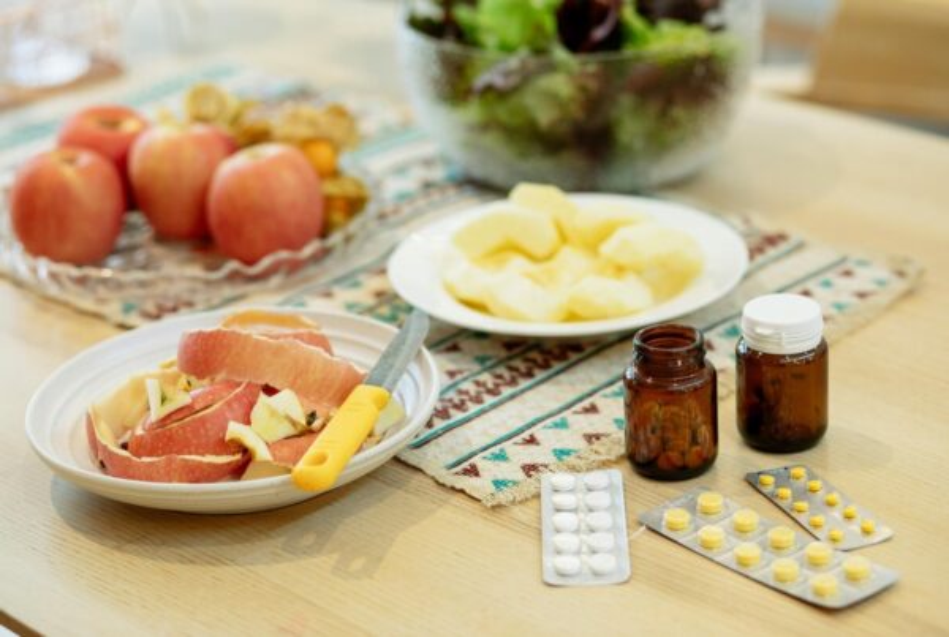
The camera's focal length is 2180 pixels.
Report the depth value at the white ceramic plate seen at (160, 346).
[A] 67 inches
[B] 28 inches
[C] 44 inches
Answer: C
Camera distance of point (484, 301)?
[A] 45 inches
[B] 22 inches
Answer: A
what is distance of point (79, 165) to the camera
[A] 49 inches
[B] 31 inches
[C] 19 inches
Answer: A
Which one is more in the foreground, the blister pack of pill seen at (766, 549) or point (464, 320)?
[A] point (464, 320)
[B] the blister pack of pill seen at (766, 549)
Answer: B
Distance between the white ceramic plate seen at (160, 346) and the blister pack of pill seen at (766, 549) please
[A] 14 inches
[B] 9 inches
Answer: A
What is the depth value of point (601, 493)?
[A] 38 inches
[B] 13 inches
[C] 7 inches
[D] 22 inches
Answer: A
